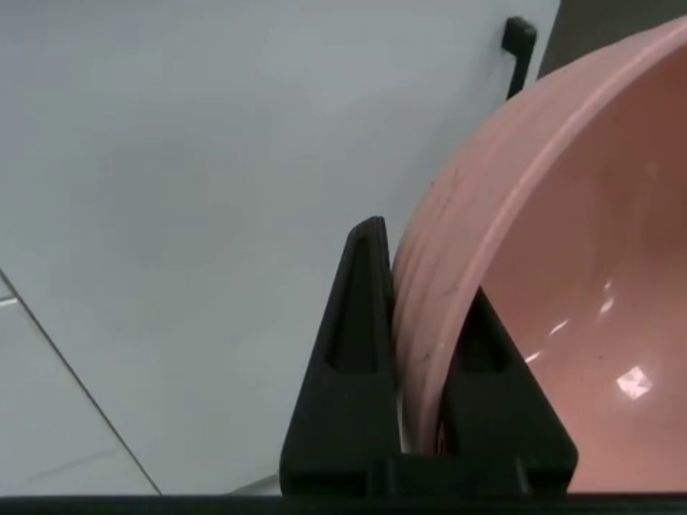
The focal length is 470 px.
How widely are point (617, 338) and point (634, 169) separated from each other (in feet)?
0.19

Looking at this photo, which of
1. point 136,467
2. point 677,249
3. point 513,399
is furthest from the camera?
point 136,467

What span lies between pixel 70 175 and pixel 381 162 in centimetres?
21.6

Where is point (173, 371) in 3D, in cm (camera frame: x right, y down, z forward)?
(-15.7, 10.6, 44.3)

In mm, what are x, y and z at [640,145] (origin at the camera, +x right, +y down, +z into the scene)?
(86, -32, 131)

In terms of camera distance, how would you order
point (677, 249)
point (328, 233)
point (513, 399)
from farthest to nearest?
point (328, 233) > point (677, 249) > point (513, 399)

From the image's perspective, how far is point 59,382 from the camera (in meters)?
0.40

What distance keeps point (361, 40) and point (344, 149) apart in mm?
79

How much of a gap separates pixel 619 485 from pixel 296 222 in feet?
0.96

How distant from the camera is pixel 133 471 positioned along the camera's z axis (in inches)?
20.50

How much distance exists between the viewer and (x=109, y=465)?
495mm

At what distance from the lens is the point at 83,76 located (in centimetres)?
26.2

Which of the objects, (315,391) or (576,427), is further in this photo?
(576,427)

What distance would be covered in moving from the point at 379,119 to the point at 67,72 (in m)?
0.20

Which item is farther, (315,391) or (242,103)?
(242,103)

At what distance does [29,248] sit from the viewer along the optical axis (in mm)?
313

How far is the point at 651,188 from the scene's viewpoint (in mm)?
139

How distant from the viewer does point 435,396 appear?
2.99 inches

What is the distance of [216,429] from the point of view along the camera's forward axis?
0.53 m

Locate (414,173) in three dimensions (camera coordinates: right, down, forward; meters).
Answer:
(0.061, -0.072, 0.400)

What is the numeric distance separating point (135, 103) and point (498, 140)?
25.5cm

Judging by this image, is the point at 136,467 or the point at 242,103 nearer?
the point at 242,103

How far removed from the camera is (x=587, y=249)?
15.0 centimetres
